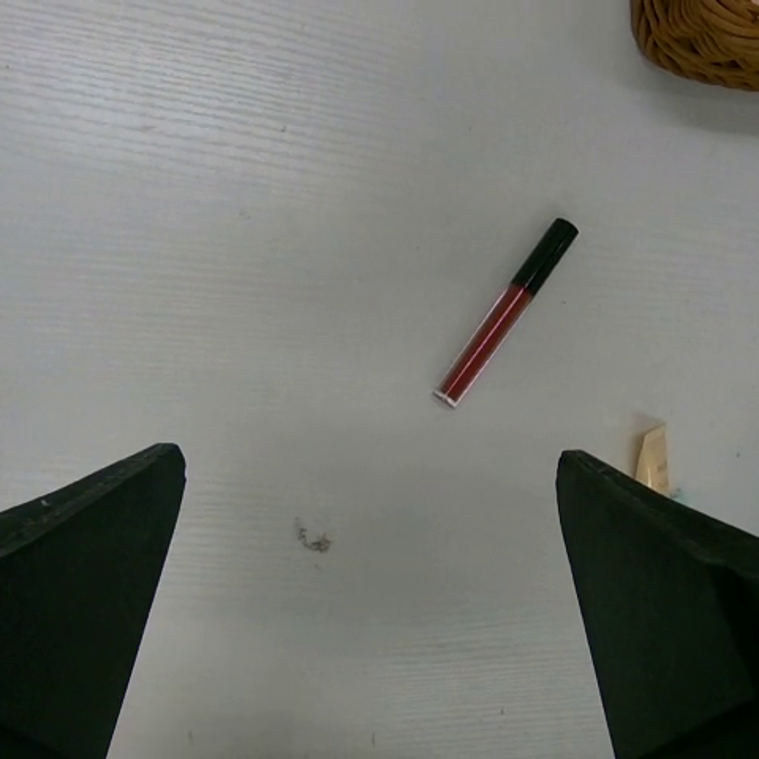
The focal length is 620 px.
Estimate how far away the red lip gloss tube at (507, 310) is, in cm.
29.2
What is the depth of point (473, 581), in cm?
32.3
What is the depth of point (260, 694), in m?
0.312
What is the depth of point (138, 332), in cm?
27.3
